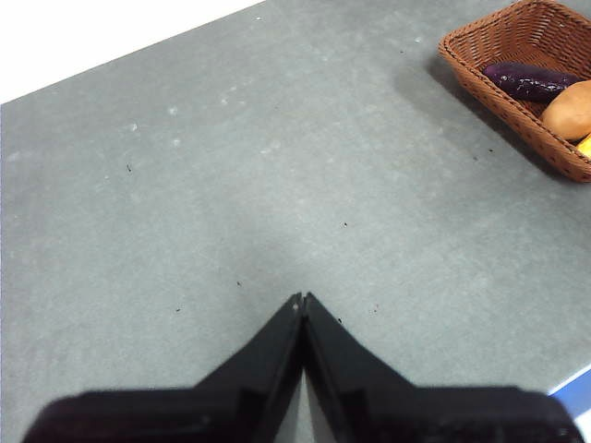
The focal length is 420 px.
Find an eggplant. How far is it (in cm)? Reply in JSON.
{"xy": [531, 82], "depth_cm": 53.8}
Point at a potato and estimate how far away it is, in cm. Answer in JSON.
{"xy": [572, 110], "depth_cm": 47.3}
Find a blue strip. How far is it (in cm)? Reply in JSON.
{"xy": [574, 392], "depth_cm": 37.8}
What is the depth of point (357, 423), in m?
0.061
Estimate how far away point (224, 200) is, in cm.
54.9
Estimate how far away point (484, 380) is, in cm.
39.2
